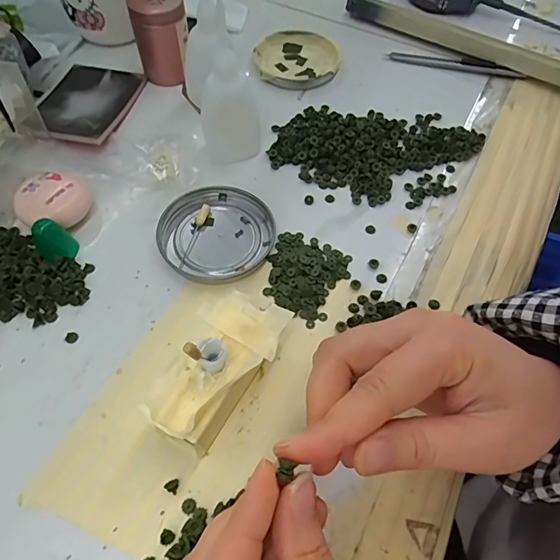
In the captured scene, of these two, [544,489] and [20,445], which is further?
[20,445]

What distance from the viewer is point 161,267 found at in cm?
30.7

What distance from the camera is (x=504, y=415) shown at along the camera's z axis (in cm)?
17.6

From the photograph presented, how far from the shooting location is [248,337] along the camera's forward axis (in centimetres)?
24.5

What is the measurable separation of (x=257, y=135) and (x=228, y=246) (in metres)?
0.097

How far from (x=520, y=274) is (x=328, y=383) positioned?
20.7 cm

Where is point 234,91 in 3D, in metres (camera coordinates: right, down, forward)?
(-0.032, -0.133, 0.322)

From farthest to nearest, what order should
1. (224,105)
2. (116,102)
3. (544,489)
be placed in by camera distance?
(116,102)
(224,105)
(544,489)

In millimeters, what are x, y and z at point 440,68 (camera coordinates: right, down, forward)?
(154, -203, 435)

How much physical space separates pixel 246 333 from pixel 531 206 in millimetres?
247

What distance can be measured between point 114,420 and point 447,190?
0.283 metres

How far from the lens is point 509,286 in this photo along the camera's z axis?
0.307 m

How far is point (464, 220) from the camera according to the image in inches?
12.85

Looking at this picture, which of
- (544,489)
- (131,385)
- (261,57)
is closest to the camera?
(544,489)

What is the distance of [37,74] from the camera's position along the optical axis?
0.406 meters

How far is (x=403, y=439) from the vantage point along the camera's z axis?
0.169 m

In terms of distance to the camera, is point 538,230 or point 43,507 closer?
point 43,507

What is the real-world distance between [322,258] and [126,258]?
13.3 cm

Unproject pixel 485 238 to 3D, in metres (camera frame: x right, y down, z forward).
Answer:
(0.146, -0.029, 0.320)

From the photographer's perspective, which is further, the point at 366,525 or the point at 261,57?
the point at 261,57

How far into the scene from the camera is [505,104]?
402 millimetres

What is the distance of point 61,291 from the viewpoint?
0.952ft

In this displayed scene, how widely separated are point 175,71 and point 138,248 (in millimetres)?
187
